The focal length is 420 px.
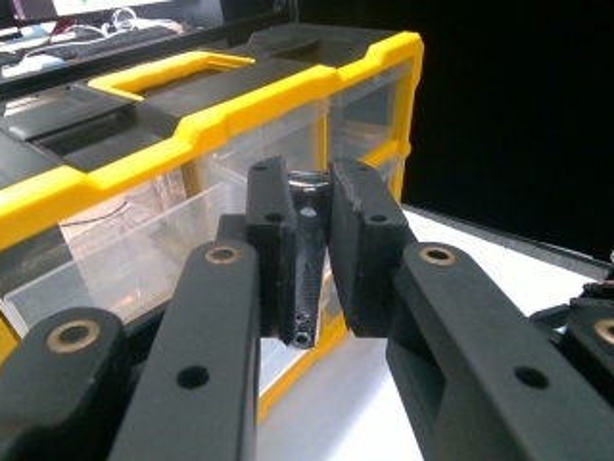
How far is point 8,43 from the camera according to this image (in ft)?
4.297

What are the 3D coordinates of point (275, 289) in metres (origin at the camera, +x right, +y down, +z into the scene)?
(-0.007, 0.012, 0.089)

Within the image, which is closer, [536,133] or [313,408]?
[313,408]

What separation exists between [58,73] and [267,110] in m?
0.894

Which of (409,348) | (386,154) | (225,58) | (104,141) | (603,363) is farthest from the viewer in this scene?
(386,154)

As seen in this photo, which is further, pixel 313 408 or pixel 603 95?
pixel 603 95

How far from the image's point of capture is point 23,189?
16.8 cm

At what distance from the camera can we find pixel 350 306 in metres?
0.094

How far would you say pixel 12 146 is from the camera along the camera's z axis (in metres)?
0.204

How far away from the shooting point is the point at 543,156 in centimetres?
107.0

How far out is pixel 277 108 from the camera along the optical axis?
26.7 cm

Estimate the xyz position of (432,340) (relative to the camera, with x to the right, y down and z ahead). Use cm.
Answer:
(2.0, 1.8, 6.8)

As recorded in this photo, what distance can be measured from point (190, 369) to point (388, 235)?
1.93 inches

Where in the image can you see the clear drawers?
[112, 250]

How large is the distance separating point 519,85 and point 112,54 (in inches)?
39.67

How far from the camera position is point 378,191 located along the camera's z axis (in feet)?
0.330

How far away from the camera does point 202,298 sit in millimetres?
67

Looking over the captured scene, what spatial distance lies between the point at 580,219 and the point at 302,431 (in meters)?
0.979
